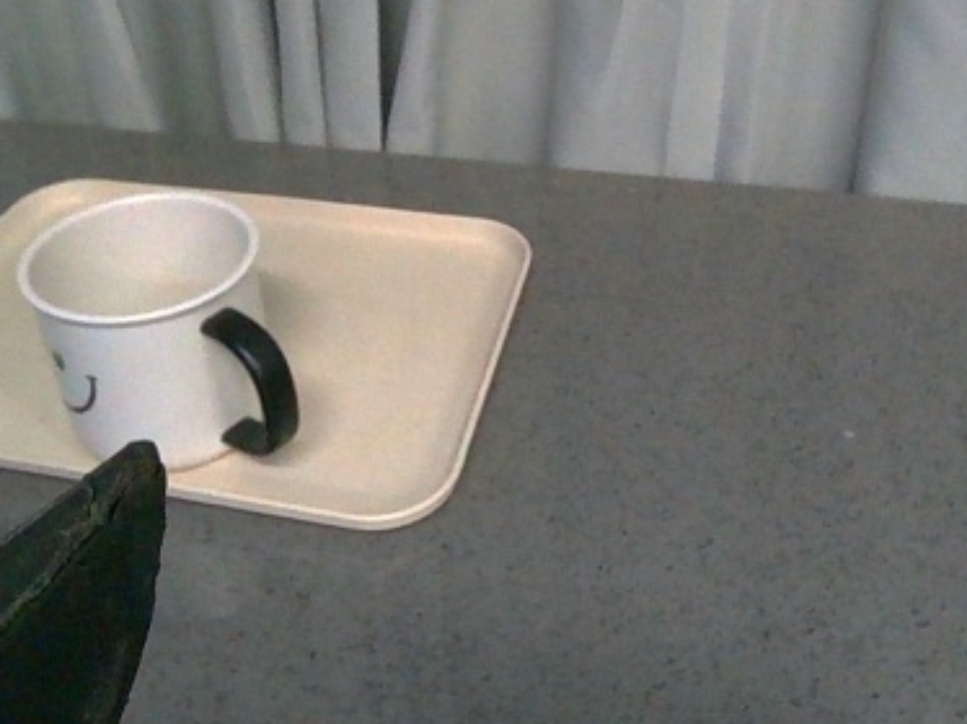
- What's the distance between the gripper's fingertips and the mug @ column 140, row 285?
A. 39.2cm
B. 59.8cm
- A.
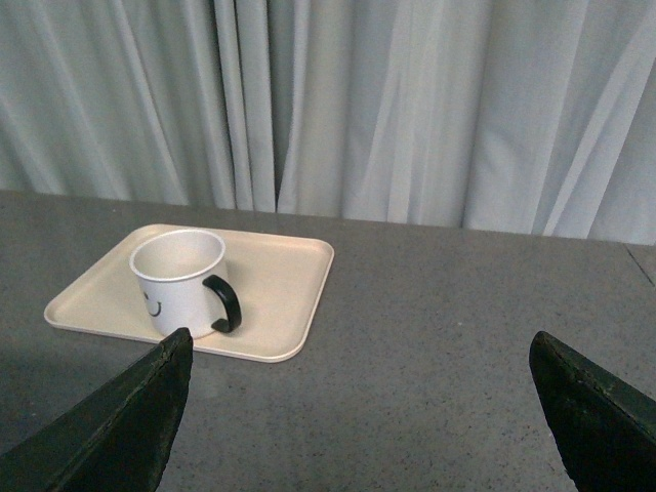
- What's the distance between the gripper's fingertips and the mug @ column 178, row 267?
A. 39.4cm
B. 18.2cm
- A.
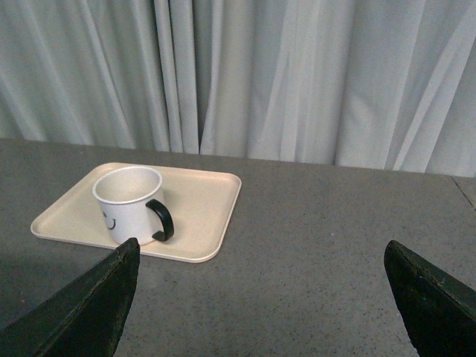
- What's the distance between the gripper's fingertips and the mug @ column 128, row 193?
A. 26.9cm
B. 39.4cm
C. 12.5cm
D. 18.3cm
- B.
